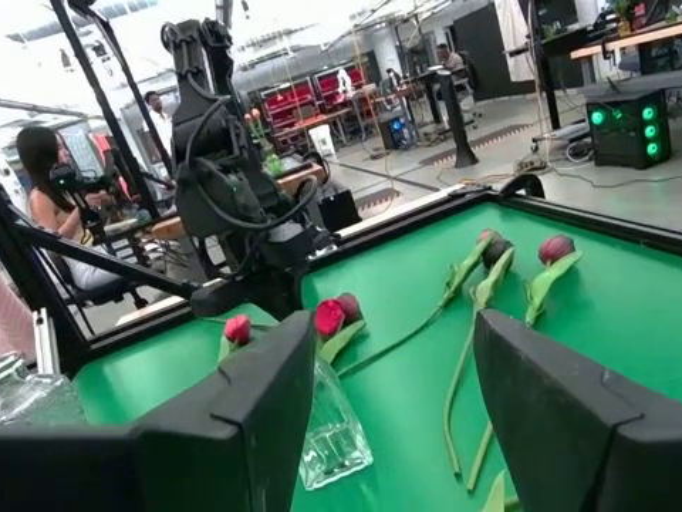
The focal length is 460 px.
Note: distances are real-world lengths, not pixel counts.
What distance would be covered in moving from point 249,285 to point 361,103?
513.3 centimetres

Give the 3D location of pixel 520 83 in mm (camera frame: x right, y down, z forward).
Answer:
(2003, -1922, 5089)

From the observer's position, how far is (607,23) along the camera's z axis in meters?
3.45

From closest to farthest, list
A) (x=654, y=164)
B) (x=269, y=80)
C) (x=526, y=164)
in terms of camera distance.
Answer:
(x=654, y=164), (x=526, y=164), (x=269, y=80)

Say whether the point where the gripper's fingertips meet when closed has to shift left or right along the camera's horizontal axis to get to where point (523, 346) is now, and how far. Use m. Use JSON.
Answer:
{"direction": "right", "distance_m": 0.021}

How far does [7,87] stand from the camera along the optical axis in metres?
3.99

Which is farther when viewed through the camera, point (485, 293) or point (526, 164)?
point (526, 164)

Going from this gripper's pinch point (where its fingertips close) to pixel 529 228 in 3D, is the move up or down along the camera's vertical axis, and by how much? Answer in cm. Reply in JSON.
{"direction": "up", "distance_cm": 5.7}

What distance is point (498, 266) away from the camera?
0.51 meters

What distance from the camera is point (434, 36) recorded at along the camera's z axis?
206.09 inches

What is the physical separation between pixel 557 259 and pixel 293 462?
0.49 meters

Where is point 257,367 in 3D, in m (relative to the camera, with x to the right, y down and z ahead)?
(-0.013, 0.018, 0.075)

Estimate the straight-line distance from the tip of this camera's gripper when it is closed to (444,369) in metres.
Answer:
0.33

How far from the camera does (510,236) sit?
0.64 meters

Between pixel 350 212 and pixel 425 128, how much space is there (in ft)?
10.63

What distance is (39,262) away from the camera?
0.69 meters

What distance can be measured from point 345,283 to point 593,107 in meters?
3.50

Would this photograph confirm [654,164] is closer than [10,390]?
No

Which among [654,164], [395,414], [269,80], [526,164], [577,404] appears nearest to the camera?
[577,404]

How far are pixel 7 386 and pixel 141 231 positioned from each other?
179.7cm

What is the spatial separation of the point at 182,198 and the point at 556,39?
159.22 inches

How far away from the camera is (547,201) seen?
681 millimetres

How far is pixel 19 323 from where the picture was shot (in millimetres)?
3324

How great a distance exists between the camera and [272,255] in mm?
492

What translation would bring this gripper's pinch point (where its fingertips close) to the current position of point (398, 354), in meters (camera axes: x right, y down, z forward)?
(0.045, 0.080, 0.351)

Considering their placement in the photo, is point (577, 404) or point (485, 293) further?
point (485, 293)

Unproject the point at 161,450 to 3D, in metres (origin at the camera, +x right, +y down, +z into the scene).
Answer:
(-0.015, 0.017, 0.040)
